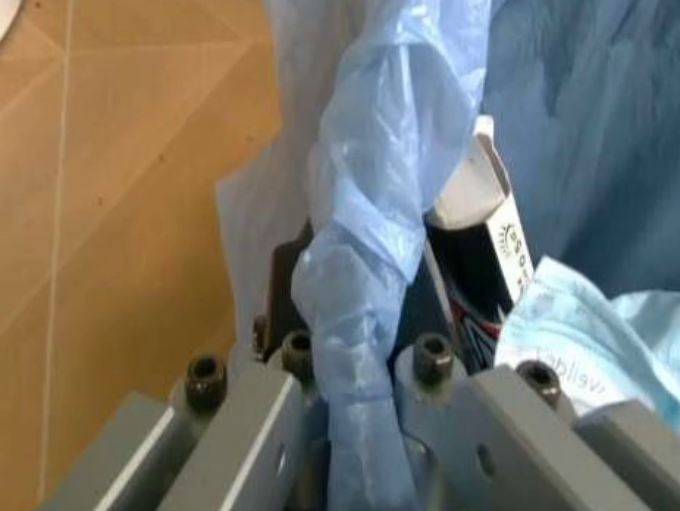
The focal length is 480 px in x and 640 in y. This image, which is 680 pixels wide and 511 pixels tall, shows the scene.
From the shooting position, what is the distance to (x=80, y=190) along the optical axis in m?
0.43

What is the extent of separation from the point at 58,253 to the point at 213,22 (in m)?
0.26

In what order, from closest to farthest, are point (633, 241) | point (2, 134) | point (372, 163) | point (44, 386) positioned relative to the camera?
point (372, 163) < point (633, 241) < point (44, 386) < point (2, 134)

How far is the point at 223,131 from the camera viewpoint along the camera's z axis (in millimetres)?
478

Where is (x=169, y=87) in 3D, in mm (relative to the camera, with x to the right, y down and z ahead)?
(-180, -133, 484)

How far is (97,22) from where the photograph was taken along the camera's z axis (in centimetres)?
49.6

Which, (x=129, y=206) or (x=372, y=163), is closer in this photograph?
(x=372, y=163)

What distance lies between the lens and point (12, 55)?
0.46 metres

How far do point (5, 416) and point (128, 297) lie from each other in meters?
0.11

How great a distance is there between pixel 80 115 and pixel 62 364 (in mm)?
194

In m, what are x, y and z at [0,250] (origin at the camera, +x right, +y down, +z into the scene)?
(-0.299, -0.003, 0.393)

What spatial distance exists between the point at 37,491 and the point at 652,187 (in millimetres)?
413

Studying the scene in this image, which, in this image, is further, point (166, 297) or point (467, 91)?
point (166, 297)

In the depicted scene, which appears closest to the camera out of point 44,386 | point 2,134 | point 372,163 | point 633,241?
point 372,163

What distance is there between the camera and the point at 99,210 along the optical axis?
42.3 centimetres

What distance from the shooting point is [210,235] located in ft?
1.43

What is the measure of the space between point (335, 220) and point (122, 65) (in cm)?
47.2

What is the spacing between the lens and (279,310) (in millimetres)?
120

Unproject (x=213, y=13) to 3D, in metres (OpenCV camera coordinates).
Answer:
(-0.146, -0.209, 0.530)

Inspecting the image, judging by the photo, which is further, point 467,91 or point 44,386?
point 44,386

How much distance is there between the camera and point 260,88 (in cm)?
50.7

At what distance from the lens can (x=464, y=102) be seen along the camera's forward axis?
105 mm
